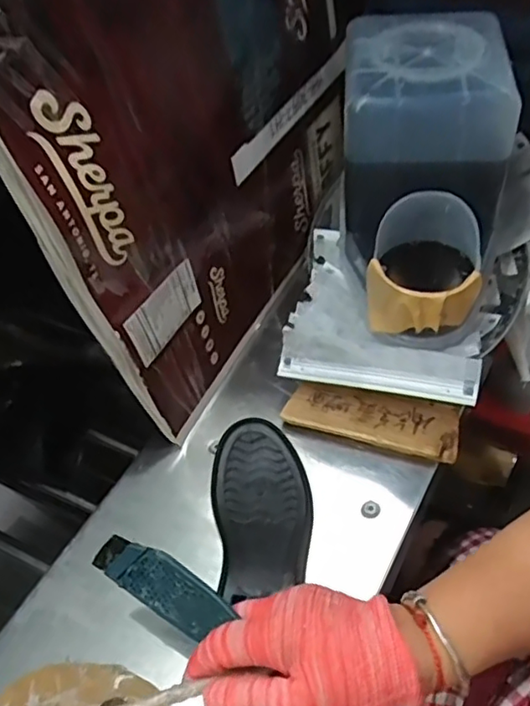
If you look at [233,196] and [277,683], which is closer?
[277,683]

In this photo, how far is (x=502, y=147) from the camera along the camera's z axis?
0.481 meters

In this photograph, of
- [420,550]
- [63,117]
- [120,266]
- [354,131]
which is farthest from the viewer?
[420,550]

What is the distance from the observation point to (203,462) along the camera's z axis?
0.523 metres

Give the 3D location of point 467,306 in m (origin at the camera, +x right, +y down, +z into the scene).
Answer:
(0.164, -0.035, 0.473)

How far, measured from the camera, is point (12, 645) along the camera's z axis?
442 millimetres

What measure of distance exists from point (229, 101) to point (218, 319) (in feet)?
0.566

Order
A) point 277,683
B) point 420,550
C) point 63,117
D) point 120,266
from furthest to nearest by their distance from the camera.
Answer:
point 420,550
point 120,266
point 63,117
point 277,683

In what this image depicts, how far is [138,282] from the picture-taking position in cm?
45.1

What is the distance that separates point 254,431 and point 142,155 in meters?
0.229

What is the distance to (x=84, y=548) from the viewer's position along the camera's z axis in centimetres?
47.9

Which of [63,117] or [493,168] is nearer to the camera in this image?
[63,117]

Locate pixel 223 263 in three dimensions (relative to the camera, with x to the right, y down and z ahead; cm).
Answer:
(-3.3, -7.4, 54.4)

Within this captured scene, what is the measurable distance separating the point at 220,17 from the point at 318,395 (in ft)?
0.959

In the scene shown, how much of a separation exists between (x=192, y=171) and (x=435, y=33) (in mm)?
243

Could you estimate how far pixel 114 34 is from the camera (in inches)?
15.55

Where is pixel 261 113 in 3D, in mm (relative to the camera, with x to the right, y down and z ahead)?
(1, -196, 538)

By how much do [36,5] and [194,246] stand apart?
0.597 ft

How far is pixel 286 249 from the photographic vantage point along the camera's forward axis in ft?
2.150

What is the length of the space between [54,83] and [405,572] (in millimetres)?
491

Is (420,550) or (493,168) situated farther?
(420,550)

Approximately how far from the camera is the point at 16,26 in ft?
1.126

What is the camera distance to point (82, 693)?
39.5cm
